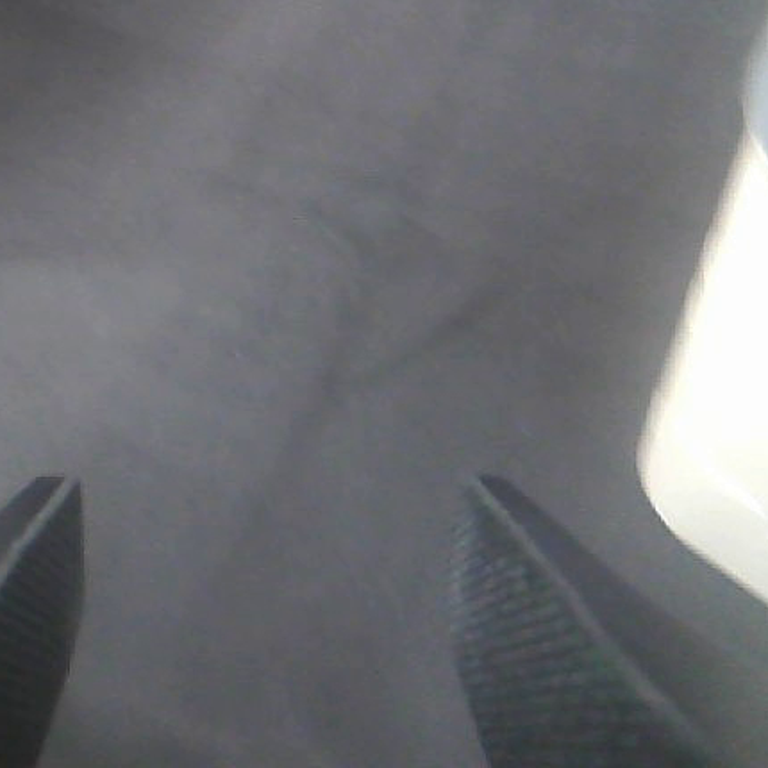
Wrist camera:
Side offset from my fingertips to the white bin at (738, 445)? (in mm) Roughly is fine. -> Looks like 144 millimeters right.
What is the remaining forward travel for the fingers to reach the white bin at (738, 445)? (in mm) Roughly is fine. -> Still 133 millimeters.
